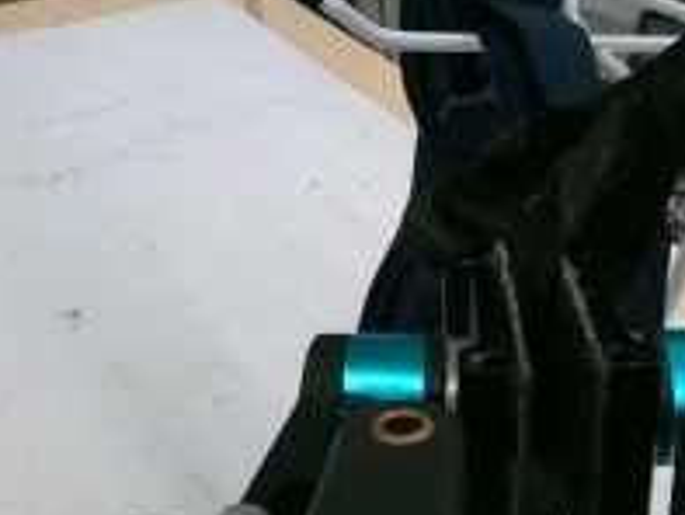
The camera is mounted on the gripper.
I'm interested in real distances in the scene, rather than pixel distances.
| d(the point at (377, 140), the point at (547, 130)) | 408 mm. |
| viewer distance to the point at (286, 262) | 410 mm. |
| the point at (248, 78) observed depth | 561 mm. |
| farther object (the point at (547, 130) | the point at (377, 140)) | The point at (377, 140). |
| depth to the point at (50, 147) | 485 mm. |
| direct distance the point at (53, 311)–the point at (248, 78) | 249 mm. |
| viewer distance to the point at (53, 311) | 379 mm. |
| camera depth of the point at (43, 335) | 367 mm. |
